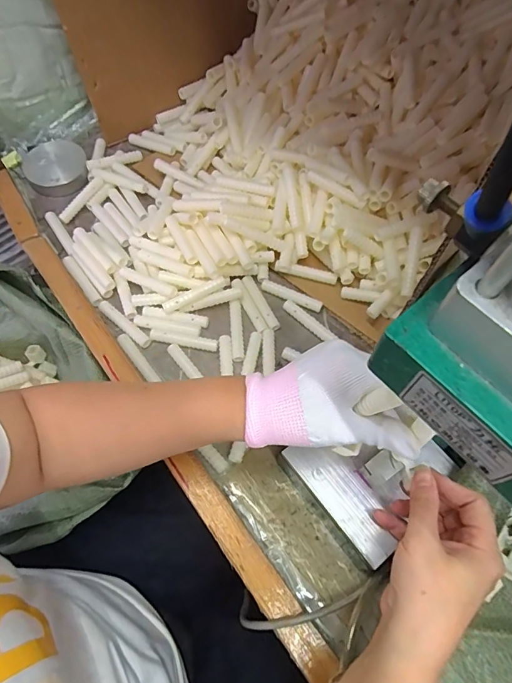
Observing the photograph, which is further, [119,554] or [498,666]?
[119,554]

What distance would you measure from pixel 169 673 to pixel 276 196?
19.91 inches

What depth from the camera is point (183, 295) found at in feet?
1.602

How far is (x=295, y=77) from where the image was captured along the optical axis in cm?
58.2

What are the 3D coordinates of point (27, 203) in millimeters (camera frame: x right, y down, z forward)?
(-328, -198, 597)

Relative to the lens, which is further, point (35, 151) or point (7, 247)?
point (7, 247)

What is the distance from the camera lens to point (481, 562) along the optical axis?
27.7cm

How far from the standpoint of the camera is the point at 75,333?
0.486 metres

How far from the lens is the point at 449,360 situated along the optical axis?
0.515ft

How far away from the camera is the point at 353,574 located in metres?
0.381

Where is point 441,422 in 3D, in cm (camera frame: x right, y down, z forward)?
(7.6, 3.3, 16.9)

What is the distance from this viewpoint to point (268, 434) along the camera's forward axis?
29.8 cm

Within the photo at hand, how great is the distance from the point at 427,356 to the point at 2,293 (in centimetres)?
51.9

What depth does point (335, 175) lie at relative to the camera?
0.494 metres

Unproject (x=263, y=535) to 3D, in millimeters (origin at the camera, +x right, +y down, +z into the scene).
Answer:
(7, 185, 397)

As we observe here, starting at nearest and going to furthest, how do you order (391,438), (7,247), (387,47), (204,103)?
1. (391,438)
2. (387,47)
3. (204,103)
4. (7,247)

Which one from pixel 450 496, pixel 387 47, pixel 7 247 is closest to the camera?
pixel 450 496

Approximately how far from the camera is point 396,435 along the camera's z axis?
0.939 ft

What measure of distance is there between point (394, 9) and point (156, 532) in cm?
72.7

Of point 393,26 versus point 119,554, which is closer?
point 119,554

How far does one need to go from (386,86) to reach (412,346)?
542mm

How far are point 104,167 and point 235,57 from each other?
25.3 cm

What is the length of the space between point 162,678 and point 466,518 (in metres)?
0.281
